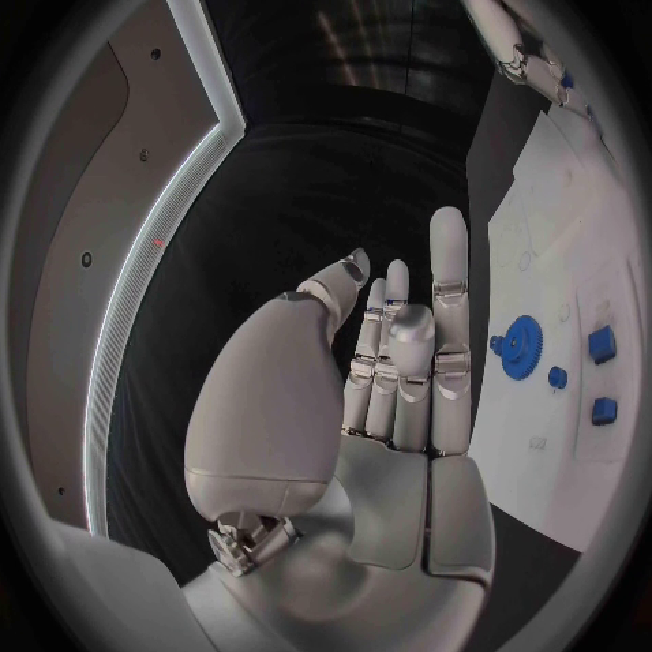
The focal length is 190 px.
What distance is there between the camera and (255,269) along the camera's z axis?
0.70 metres

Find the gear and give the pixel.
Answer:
(517, 345)

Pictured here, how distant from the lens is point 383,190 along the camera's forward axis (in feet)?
2.21

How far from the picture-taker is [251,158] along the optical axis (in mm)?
1014

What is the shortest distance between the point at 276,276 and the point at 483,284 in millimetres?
636

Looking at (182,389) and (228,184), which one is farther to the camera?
(228,184)

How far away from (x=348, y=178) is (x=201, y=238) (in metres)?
0.85

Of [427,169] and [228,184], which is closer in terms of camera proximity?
[427,169]

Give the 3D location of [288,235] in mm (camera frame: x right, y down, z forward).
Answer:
(-154, -298, 715)

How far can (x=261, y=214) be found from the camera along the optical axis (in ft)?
2.60

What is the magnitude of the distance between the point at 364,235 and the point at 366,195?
0.18 m

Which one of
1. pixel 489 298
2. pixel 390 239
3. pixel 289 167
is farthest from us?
pixel 289 167

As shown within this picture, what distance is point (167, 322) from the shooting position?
30.50 inches

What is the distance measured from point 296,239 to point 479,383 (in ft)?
2.26

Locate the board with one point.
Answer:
(564, 244)

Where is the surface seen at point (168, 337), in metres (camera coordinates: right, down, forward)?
(-0.802, 0.047, 0.740)

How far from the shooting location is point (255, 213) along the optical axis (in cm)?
80.8

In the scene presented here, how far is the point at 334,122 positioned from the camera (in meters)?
0.88

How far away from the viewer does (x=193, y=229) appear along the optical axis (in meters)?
0.95
